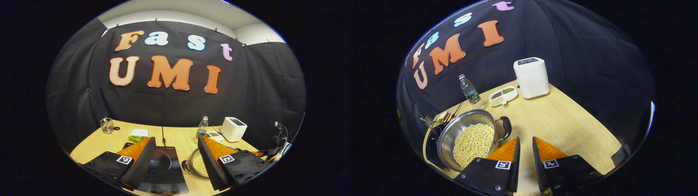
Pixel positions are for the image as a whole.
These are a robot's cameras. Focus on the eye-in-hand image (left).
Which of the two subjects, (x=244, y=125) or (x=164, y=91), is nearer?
(x=244, y=125)

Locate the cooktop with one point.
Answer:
(163,168)

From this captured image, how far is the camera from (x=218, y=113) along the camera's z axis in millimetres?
811

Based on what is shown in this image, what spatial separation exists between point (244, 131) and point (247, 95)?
0.641m

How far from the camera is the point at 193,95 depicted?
742 mm

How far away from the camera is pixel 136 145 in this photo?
0.342 feet

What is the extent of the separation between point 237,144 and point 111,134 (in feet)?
2.968

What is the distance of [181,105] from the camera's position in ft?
2.489

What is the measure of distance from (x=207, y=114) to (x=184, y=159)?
0.566 metres

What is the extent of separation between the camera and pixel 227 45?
0.730 metres

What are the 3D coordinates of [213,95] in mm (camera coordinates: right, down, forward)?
(369, -39, 759)

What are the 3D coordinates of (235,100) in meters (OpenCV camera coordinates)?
(0.695, 0.023, 0.812)

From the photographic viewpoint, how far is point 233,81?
770 millimetres

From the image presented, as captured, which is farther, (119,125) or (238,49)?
(238,49)

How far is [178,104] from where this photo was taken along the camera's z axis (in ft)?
2.472

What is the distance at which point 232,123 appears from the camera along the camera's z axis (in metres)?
0.499

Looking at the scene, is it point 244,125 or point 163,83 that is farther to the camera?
point 163,83

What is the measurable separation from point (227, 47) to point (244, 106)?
0.874m
